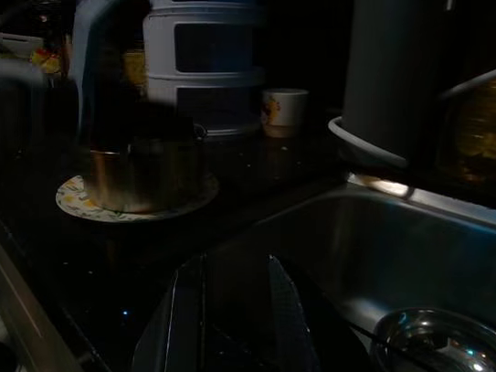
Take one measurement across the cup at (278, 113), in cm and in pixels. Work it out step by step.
Physical span ≈ 7.7 cm
Edge pixels: (261, 113), (302, 113)
Span in the image = 302 - 261 = 41 px
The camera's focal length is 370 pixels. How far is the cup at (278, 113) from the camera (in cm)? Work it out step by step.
Depth = focal length * physical span / span in the image = 370 * 7.7 / 41 = 69.5 cm
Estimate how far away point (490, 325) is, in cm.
45.5
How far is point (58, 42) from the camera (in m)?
0.907
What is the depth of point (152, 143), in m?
0.363
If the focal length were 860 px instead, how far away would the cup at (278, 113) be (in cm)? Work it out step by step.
Depth = focal length * physical span / span in the image = 860 * 7.7 / 41 = 161.5 cm
